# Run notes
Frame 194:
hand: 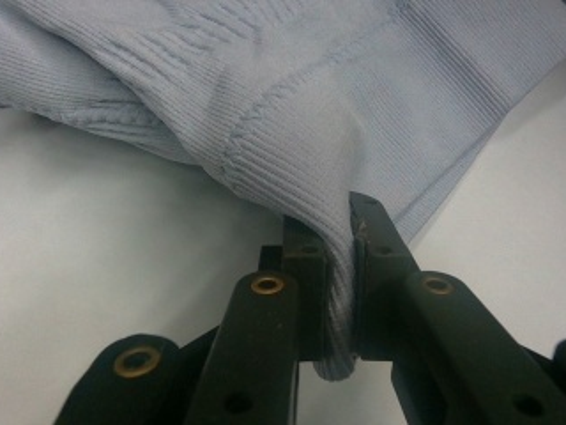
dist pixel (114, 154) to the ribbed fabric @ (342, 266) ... 9.6 cm.
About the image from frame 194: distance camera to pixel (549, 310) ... 12.5 cm.
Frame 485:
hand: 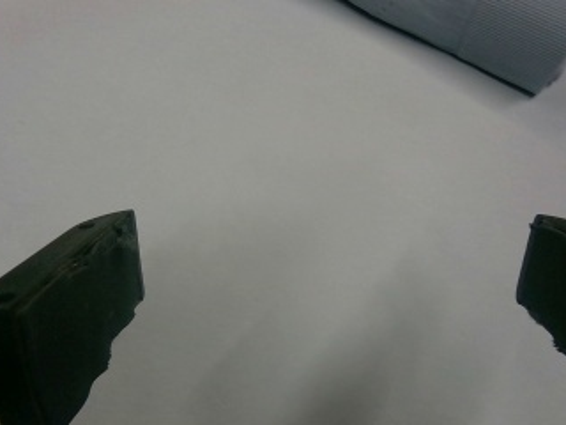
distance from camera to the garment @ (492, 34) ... 21.9 cm.
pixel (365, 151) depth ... 19.0 cm.
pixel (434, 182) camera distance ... 18.2 cm.
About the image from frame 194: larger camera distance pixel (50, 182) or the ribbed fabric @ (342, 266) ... Pixel (50, 182).
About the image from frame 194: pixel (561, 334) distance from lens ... 12.2 cm.
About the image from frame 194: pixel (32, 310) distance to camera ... 11.7 cm.
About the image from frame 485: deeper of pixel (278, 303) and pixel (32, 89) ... Pixel (32, 89).
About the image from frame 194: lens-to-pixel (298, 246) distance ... 8.4 cm.
